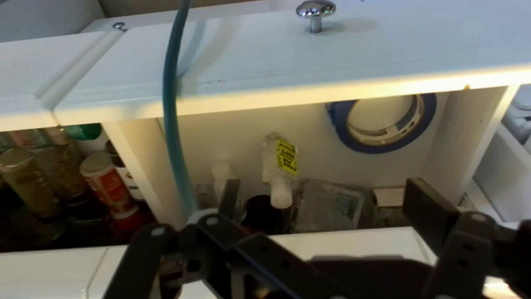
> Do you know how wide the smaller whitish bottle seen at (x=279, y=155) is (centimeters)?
Approximately 4.0 centimeters
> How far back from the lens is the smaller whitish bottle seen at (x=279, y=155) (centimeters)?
Approximately 35.0 centimeters
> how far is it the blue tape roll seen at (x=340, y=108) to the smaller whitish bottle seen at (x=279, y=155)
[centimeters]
Approximately 8.5 centimeters
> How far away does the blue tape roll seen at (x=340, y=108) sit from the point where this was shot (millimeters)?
Approximately 321 millimeters
